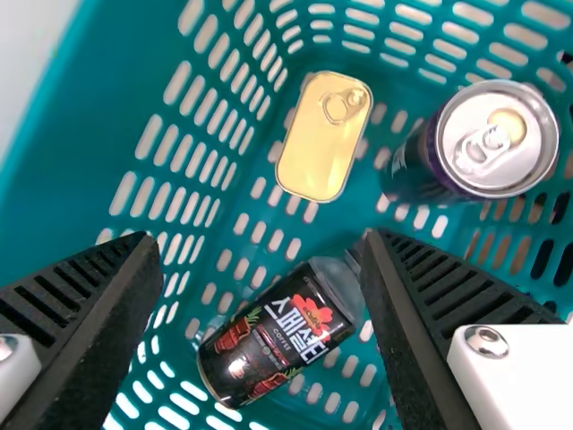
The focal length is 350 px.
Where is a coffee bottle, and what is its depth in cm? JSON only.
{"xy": [277, 335], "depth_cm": 25.2}
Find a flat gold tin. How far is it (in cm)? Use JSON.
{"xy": [324, 137], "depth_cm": 27.2}
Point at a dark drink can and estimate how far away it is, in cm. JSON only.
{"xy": [496, 139], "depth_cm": 16.3}
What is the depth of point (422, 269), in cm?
9.6
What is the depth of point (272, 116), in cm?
31.6
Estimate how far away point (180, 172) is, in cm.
23.2
